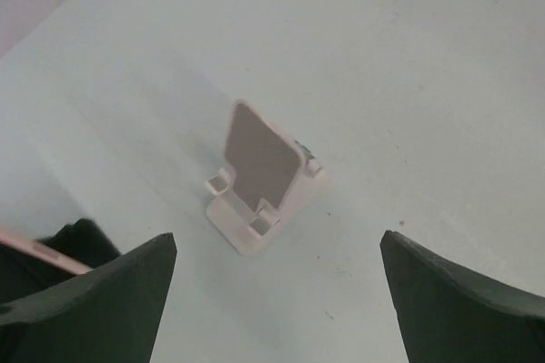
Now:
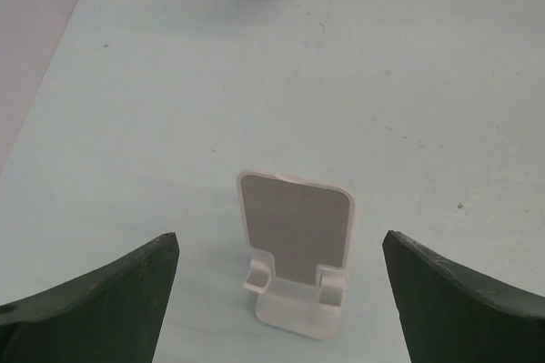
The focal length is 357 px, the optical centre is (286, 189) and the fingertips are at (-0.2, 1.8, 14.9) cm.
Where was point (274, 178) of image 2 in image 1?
[258, 117]
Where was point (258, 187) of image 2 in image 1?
[247, 118]
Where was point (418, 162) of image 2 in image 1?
[393, 172]
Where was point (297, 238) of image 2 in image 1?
[256, 170]
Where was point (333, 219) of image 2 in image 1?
[285, 170]
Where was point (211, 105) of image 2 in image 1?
[268, 30]
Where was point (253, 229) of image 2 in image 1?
[231, 145]
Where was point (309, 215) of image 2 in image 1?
[271, 158]
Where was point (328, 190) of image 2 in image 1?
[290, 148]
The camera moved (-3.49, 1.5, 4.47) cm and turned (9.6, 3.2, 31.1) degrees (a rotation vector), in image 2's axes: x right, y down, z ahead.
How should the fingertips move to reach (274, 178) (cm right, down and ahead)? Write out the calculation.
Match in image 1: (258, 117)
Lens distortion: small
Without the rotation = (258, 117) rotated by (-9.6, -3.2, -31.1) degrees = (222, 204)
Parallax in x = 222 − 274 = -52 px
Pixels from centre = 222 − 286 = -64 px
Depth = (focal length × move right − pixels from centre × move ahead) / parallax = (357 × (-3.49) − (-64) × 4.47) / (-52) = (-1245.93 − (-286.08)) / (-52) = -959.85 / (-52) = 18.5 cm
Right of the camera = (x − centre x) × depth / focal length = (274 − 286) × 18.5 / 357 = -0.6 cm
Down from the camera = (y − centre y) × depth / focal length = (178 − 189) × 18.5 / 357 = -0.6 cm
From the fingertips = (right, down, depth) − fingertips = (-0.6, -0.6, 18.5) − (-0.2, 1.8, 14.9) = (-0.4, -2.4, 3.6) cm
Between the fingers? no
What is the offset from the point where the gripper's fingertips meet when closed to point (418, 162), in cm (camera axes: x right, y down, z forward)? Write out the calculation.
Match in image 1: (393, 172)
Lens distortion: small
Without the rotation = (393, 172) rotated by (-9.6, -3.2, -31.1) degrees = (364, 182)
Parallax in x = 364 − 418 = -54 px
Pixels from centre = 364 − 286 = 78 px
Depth = (focal length × move right − pixels from centre × move ahead) / parallax = (357 × (-3.49) − 78 × 4.47) / (-54) = (-1245.93 − 348.66) / (-54) = -1594.59 / (-54) = 29.5 cm
Right of the camera = (x − centre x) × depth / focal length = (418 − 286) × 29.5 / 357 = 10.9 cm
Down from the camera = (y − centre y) × depth / focal length = (162 − 189) × 29.5 / 357 = -2.2 cm
From the fingertips = (right, down, depth) − fingertips = (10.9, -2.2, 29.5) − (-0.2, 1.8, 14.9) = (11.1, -4.0, 14.6) cm
Between the fingers? no
